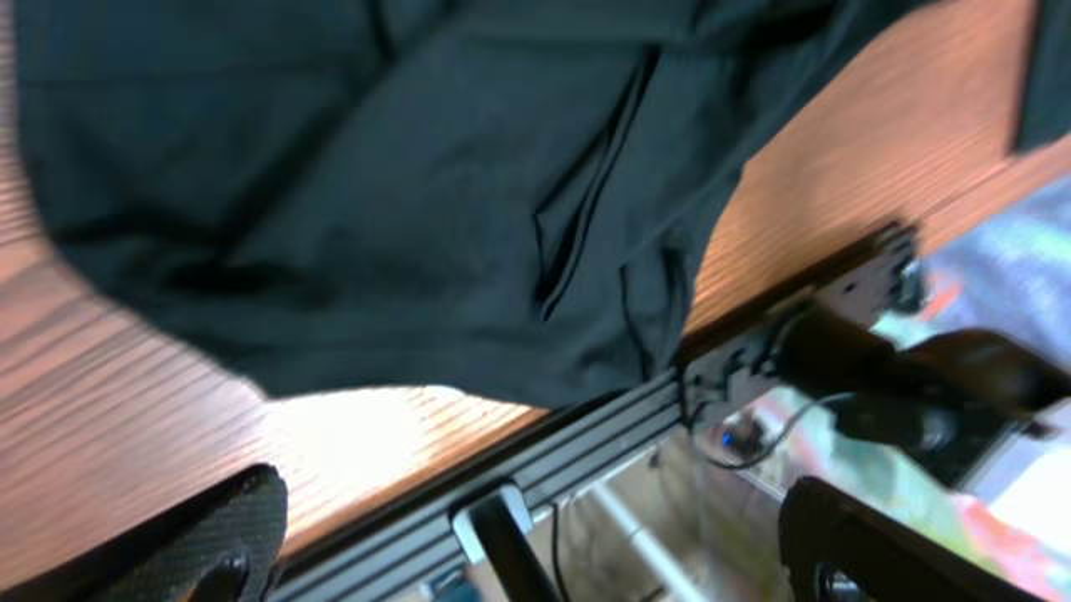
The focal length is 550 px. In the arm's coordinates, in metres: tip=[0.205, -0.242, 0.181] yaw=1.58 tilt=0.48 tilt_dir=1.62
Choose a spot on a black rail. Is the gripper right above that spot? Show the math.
Black rail: at (636, 438)
Spot straight below the gripper: (346, 219)
Error right in the image ≈ 0.171 m
Error up in the image ≈ -0.177 m
Image right, in the arm's axes = (cos(yaw), sin(yaw)) = (cos(1.58), sin(1.58)) = (-0.009, 1.000)
Image up, in the arm's axes = (-sin(yaw), cos(yaw)) = (-1.000, -0.009)
Move = error right × image right + error up × image up = 0.171 × (-0.009, 1.000) + (-0.177) × (-1.000, -0.009) = (0.175, 0.173) m
Target = tip + move = (0.205, -0.242) + (0.175, 0.173) = (0.380, -0.069) m
Length of the move = √(0.175² + 0.173²) = 0.246 m
Lined up (within 0.02 m)? 0.246 ≥ 0.02, so no
